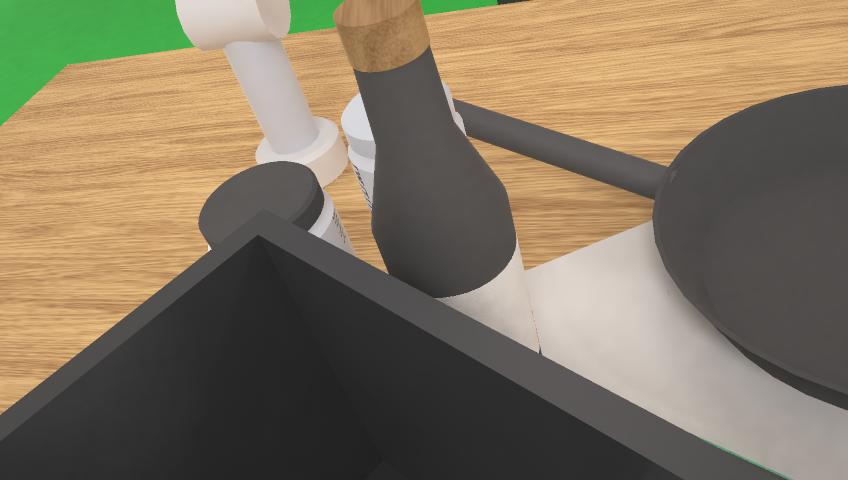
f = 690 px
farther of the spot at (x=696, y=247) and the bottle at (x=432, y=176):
the spot at (x=696, y=247)
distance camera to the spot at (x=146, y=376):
9.5 inches
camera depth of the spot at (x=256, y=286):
10.4 inches
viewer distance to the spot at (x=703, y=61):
22.4 inches
